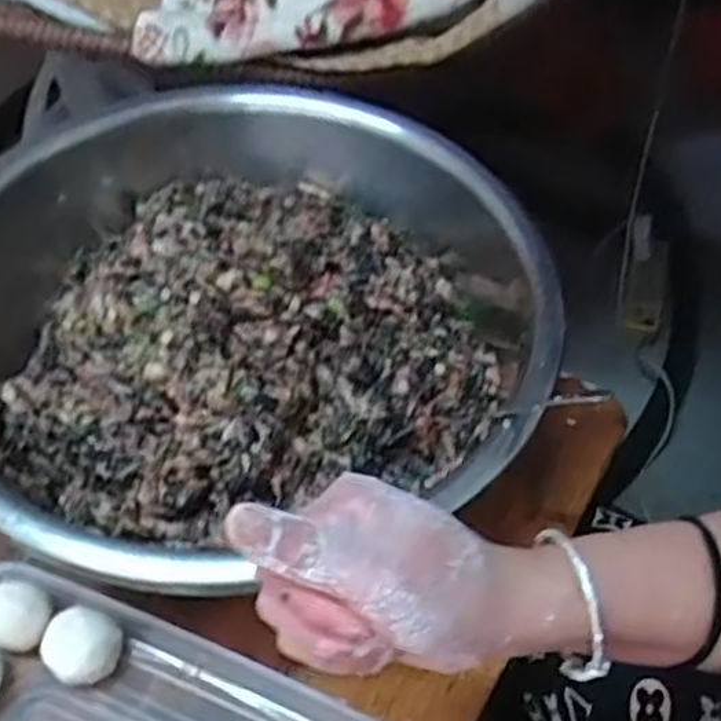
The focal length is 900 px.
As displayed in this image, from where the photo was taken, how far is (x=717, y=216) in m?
1.41

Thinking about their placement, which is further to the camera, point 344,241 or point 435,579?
point 344,241

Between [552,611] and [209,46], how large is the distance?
636 millimetres

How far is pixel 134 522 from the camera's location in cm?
52.5

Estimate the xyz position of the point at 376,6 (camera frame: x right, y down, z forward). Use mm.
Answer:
(16, -274, 778)

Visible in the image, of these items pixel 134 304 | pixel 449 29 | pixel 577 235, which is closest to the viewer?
pixel 134 304

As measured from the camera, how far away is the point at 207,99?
67.5 centimetres

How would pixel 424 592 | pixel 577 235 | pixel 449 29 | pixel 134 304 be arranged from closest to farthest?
pixel 424 592, pixel 134 304, pixel 449 29, pixel 577 235

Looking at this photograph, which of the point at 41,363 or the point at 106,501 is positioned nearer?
the point at 106,501

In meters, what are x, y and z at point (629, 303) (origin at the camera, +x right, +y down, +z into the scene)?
(0.402, -0.080, 1.343)

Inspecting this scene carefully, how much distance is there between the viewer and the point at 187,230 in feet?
1.95

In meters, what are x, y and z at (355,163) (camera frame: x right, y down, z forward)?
(-0.001, -0.141, 0.709)

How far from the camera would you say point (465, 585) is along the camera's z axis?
0.32m

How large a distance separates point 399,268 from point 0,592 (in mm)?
314

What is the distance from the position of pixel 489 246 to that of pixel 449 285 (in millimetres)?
79

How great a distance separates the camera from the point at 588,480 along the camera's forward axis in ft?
2.06

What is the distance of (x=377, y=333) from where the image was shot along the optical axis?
1.882 ft

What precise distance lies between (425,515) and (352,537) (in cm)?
3.0

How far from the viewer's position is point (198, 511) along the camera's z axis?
0.53 meters

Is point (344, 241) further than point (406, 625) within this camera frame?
Yes

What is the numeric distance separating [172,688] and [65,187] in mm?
391

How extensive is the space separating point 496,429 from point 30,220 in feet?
1.32

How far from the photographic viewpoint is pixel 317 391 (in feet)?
1.83
